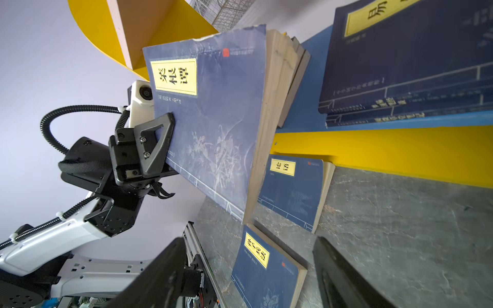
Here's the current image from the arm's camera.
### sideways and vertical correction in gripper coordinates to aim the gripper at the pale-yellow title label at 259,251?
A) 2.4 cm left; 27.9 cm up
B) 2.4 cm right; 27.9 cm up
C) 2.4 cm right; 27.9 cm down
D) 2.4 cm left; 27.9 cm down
C

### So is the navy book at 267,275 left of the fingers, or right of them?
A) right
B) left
A

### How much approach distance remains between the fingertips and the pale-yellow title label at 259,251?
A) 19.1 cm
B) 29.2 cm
A

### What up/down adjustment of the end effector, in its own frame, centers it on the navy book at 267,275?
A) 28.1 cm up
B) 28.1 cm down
B

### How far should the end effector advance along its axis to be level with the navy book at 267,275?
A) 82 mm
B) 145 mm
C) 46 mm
B

